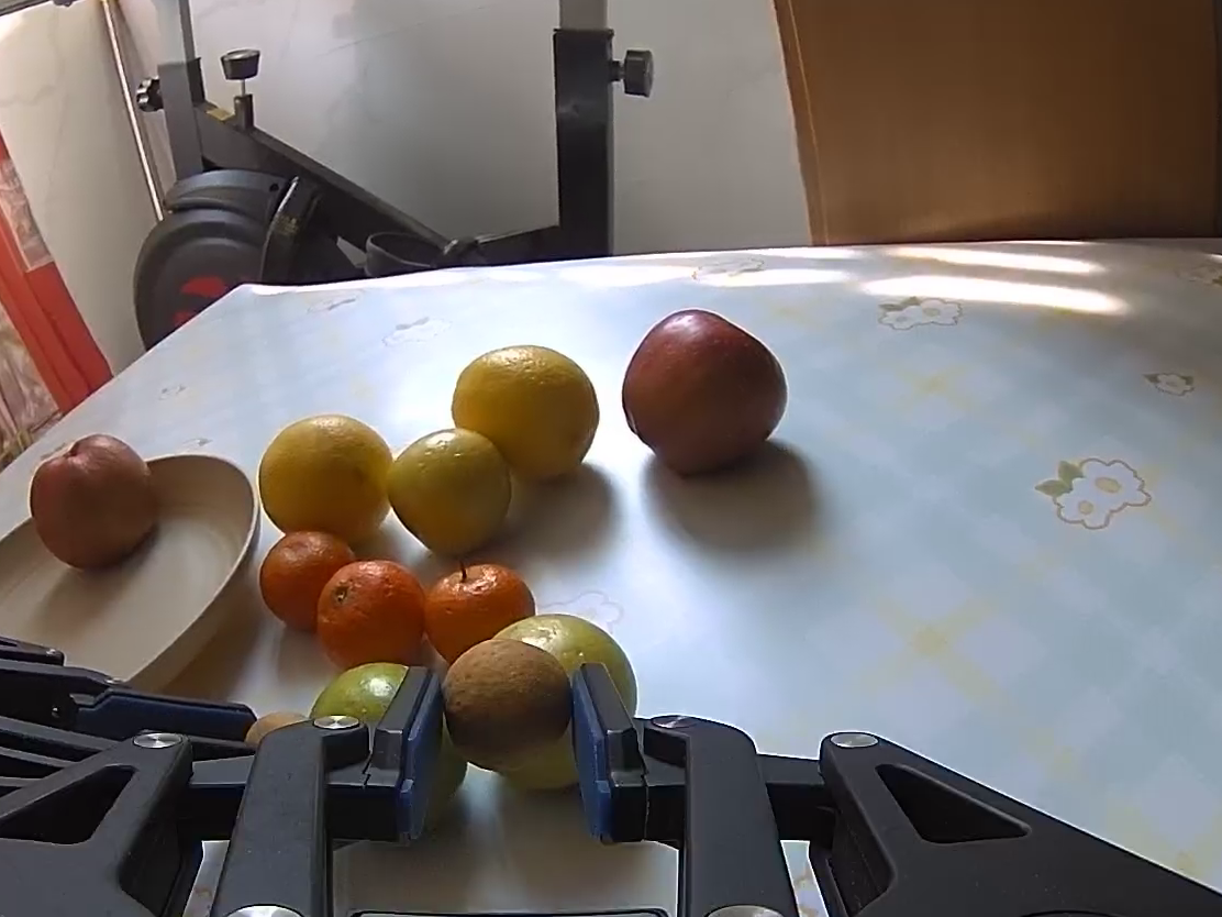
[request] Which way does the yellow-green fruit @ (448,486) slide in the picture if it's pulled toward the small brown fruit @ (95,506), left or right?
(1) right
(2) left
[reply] 2
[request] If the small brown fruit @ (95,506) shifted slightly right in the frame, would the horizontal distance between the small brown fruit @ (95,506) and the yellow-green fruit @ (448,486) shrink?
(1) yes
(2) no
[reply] 1
